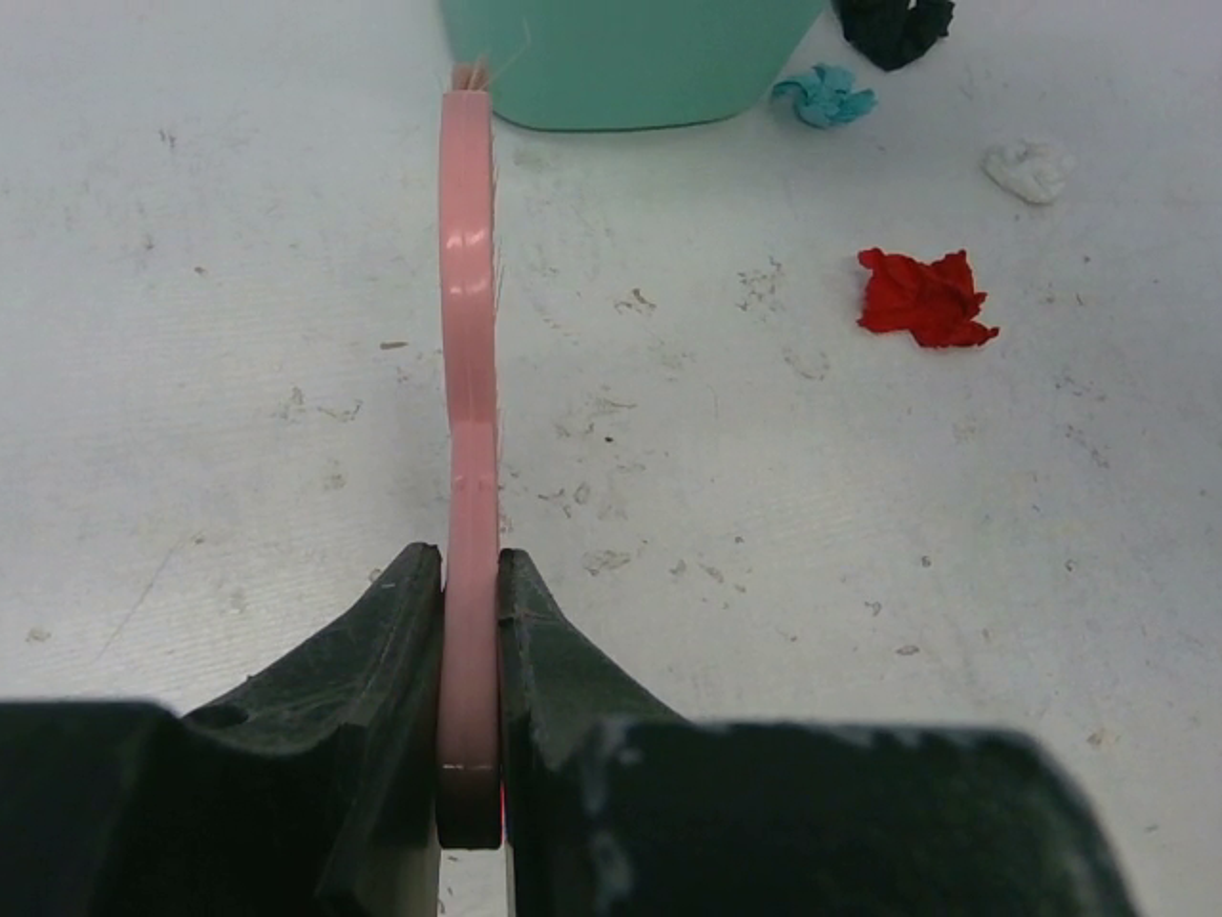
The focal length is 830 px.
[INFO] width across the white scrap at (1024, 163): 0.05 m
